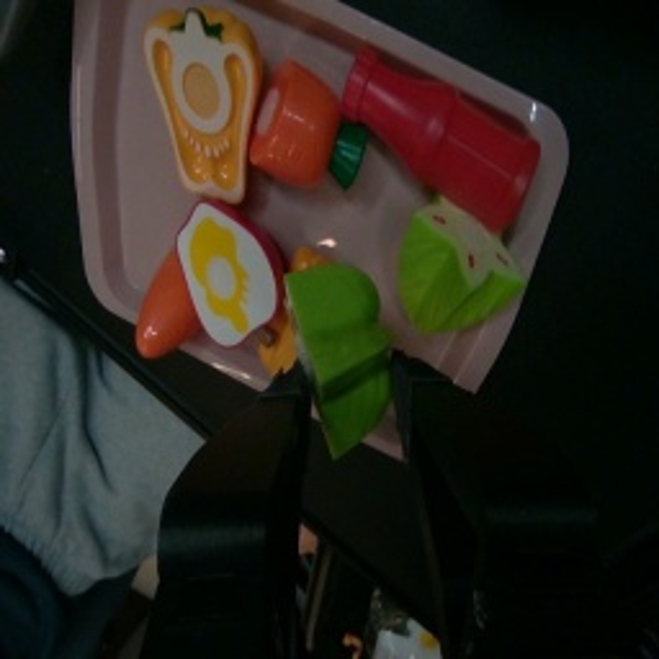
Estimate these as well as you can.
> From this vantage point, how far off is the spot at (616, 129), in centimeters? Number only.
14.4
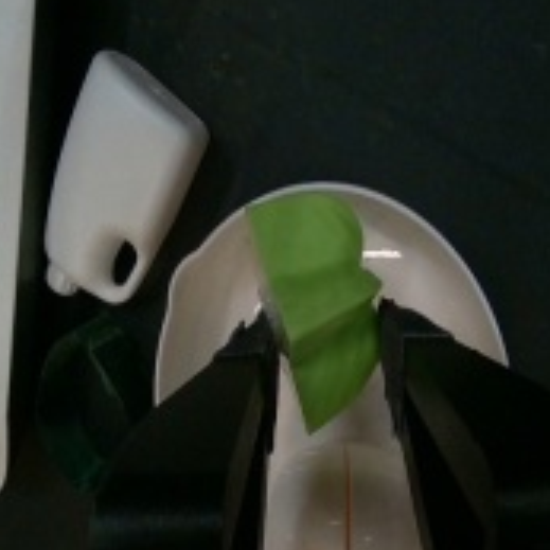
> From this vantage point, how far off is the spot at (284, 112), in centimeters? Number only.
17.8
